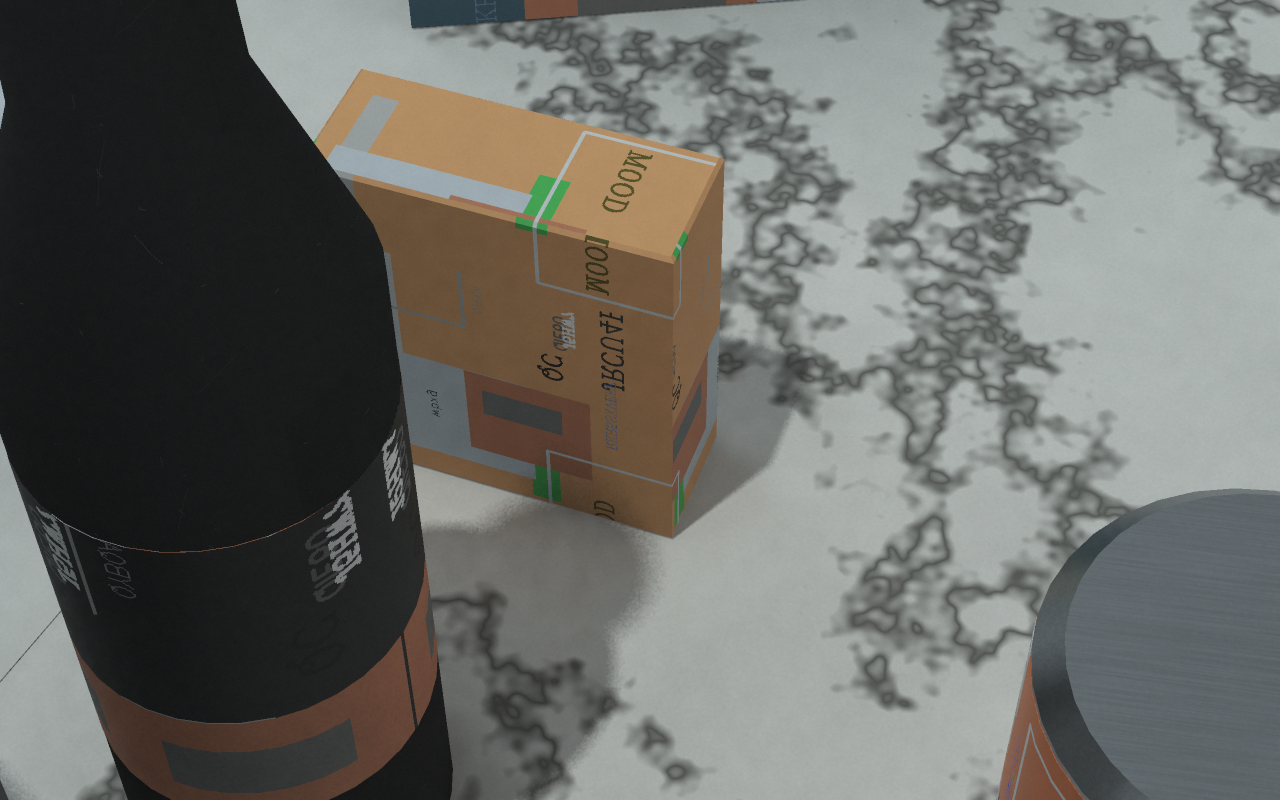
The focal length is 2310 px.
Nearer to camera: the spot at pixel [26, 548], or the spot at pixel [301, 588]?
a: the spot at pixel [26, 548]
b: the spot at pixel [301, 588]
b
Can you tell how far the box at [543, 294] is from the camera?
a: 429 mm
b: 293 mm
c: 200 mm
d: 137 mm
a
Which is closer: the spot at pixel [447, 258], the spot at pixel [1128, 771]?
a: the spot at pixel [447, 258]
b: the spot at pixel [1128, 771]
b
